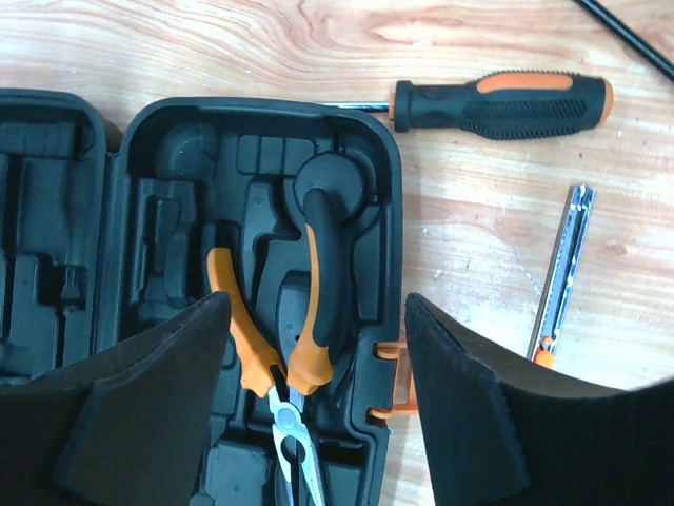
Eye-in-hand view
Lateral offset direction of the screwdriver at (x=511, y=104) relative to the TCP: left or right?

Right

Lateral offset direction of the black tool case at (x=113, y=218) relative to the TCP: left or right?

Left

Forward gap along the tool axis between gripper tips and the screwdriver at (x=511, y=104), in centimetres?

9 centimetres

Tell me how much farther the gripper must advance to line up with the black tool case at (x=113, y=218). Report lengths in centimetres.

7 centimetres

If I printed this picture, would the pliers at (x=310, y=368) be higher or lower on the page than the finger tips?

Lower

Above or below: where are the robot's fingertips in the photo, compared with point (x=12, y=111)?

Below

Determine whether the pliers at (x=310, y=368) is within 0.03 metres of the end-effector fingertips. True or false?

False

